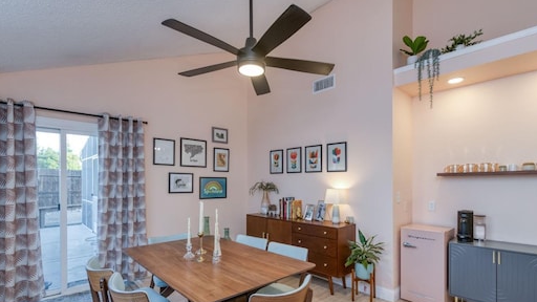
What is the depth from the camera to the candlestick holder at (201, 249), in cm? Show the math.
Edges: (202, 231), (198, 261)
True span across the view ≈ 25.9 cm
Span in pixels = √((202 − 198)² + (261 − 231)²) = 30 px
Focal length ≈ 270 px
Distance from the camera = focal length × true span ÷ span in pixels = 270 × 25.9 ÷ 30 = 233.1 cm
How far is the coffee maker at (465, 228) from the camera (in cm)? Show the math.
Edges: (465, 210), (464, 242)
True span across the view ≈ 35.6 cm
Span in pixels = √((465 − 464)² + (242 − 210)²) = 32 px
Distance from the camera = focal length × true span ÷ span in pixels = 270 × 35.6 ÷ 32 = 300.4 cm
